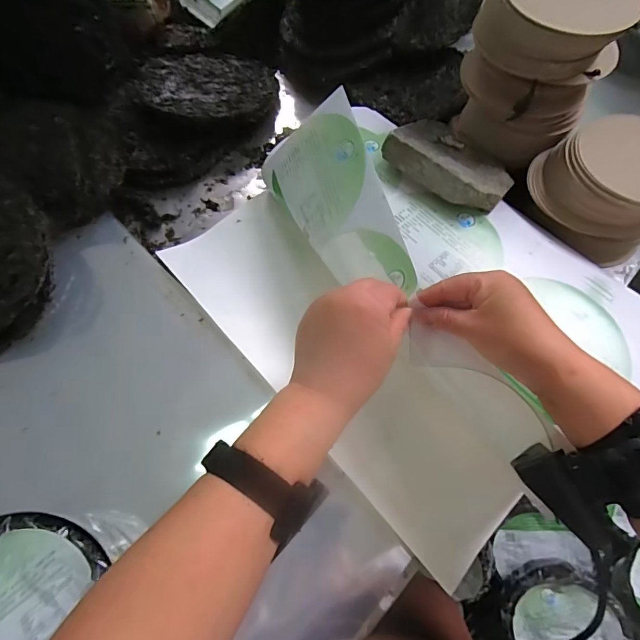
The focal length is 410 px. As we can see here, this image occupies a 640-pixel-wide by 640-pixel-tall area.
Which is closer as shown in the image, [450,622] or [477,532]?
[477,532]

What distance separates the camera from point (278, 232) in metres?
0.55

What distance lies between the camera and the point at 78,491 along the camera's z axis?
0.39 m

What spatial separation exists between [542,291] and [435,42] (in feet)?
1.48

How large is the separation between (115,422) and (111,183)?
12.54 inches

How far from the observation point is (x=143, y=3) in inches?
26.18

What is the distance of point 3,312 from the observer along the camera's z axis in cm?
42.7

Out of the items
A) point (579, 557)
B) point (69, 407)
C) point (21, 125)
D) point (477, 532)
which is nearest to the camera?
point (477, 532)

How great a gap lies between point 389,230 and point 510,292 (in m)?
0.13

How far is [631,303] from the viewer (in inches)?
18.32

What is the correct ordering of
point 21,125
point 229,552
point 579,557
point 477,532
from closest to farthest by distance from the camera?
point 229,552 → point 477,532 → point 21,125 → point 579,557

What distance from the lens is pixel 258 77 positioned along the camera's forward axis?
64.5cm

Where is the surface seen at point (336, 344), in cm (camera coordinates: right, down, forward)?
(1.1, 1.7, 28.2)

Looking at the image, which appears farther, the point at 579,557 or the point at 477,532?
the point at 579,557

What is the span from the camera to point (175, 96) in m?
0.59

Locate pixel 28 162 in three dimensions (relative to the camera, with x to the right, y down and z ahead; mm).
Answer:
(-354, -192, 493)

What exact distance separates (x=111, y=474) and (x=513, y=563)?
2.279 ft

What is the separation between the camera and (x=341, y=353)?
0.916 ft

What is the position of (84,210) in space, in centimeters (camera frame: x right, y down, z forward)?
(-30.0, -13.9, 51.6)

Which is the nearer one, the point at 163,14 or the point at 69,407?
the point at 69,407

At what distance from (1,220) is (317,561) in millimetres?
620

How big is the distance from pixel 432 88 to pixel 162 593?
0.71 meters

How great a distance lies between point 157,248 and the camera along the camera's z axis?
1.748 feet
